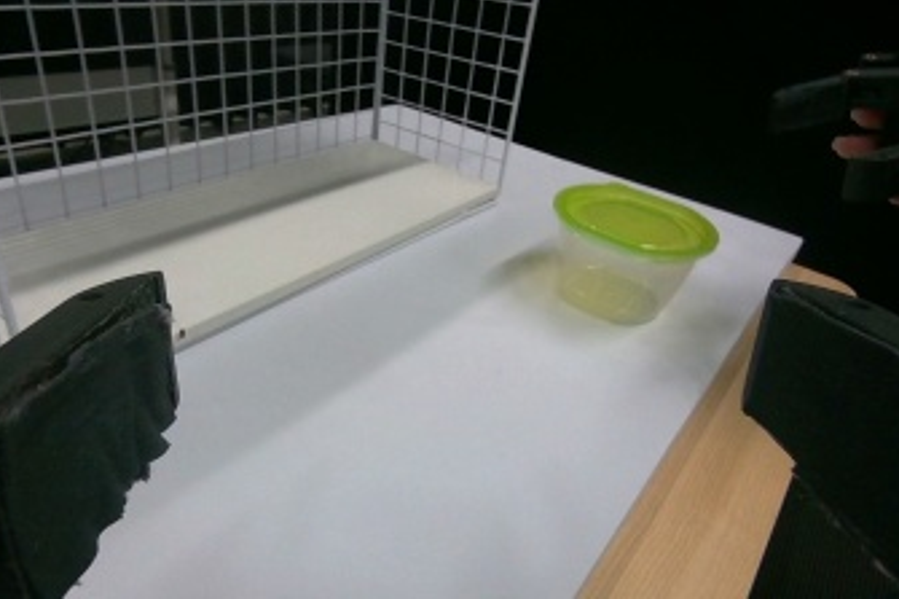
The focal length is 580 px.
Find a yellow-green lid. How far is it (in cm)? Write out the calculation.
Location: (634, 243)
Endpoints: (561, 192), (712, 249)
Apparent size = √((712 − 561)² + (249 − 192)²) = 161 px
Physical size ≈ 10.0 cm
Distance = focal length × physical size ÷ apparent size = 580 × 10.0 ÷ 161 = 36.0 cm
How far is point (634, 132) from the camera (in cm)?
79.0
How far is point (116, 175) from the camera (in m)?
0.47
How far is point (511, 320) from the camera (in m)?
0.37
